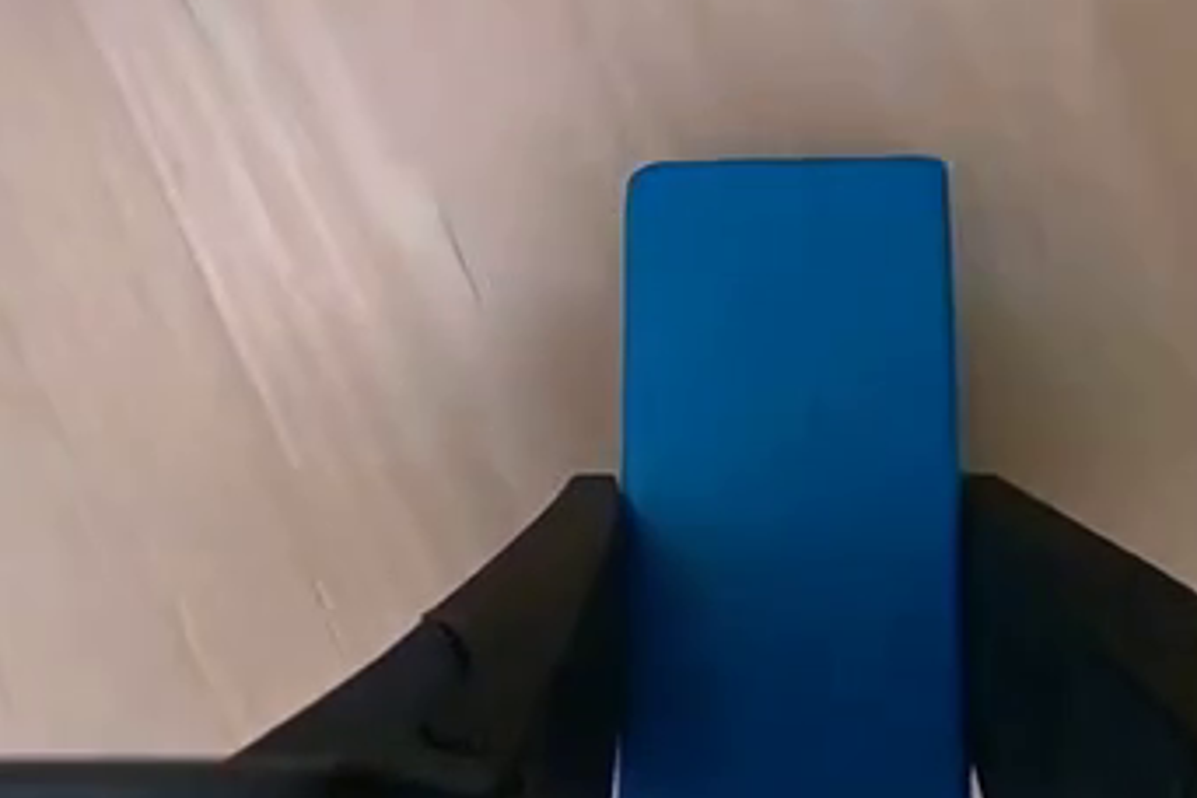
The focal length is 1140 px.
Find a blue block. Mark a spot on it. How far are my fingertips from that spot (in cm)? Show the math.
Where the fingertips would meet: pixel (775, 551), depth ≈ 11.0 cm
Blue block: pixel (789, 330), depth ≈ 9.7 cm
Forward = object depth − fingertip depth = 9.7 − 11.0 = -1.3 cm
Right of the fingertips ≈ 0.0 cm
Down from the fingertips ≈ -2.1 cm
Total distance = √(forward² + right² + down²) = √((-1.3)² + 0.0² + (-2.1)²) = 2.5 cm
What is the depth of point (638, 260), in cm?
9.9
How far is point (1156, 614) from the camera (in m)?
0.076
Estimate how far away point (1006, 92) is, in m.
0.109
